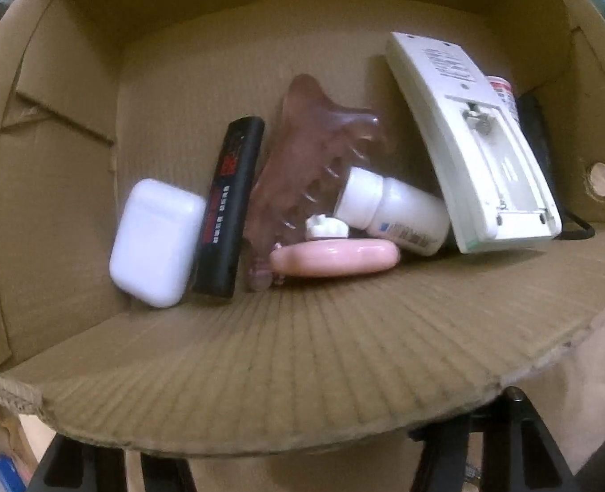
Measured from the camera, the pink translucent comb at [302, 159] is 0.11 m away.
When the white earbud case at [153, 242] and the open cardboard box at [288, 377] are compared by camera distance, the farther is the white earbud case.
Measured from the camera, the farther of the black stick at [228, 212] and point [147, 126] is point [147, 126].
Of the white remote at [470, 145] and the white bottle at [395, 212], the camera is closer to the white remote.
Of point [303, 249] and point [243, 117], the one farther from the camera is point [243, 117].
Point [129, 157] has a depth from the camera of 0.12 m.
